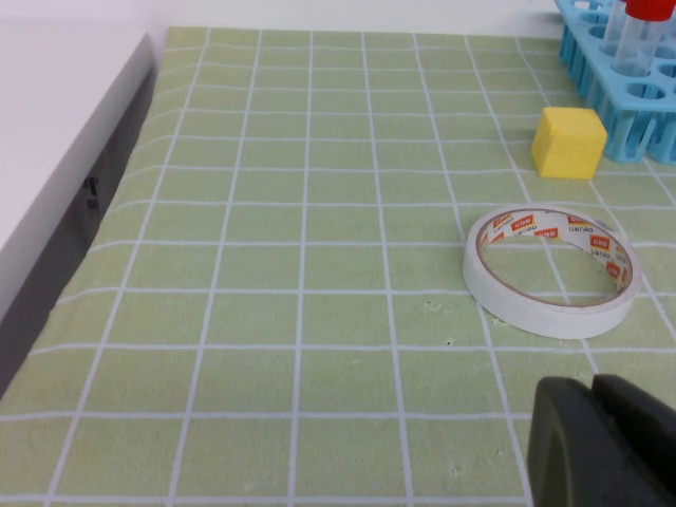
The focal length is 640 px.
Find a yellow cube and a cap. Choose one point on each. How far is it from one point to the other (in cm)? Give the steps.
Yellow cube: at (571, 136), depth: about 43.9 cm
Cap: at (656, 15), depth: about 43.7 cm
Difference across the image: about 9.9 cm
Depth difference = 43.9 - 43.7 = 0.2 cm
Total distance = sqrt(difference across the image^2 + depth difference^2) = sqrt(9.9^2 + 0.2^2) = 9.9 cm
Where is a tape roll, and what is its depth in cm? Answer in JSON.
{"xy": [531, 314], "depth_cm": 33.7}
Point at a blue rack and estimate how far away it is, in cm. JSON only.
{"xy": [635, 108], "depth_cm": 43.8}
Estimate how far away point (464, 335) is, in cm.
34.1
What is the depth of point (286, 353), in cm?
32.8
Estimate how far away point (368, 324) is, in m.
0.34
